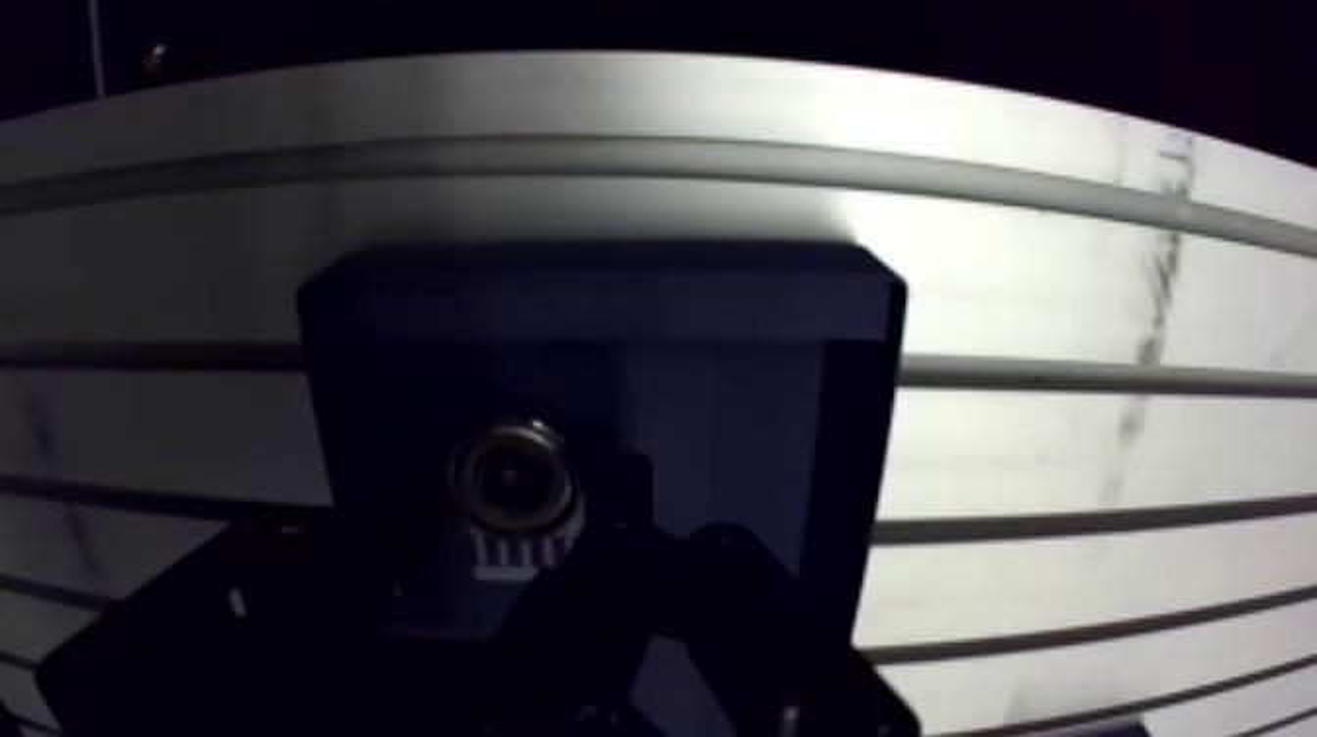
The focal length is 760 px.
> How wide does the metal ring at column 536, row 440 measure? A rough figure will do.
0.03 m
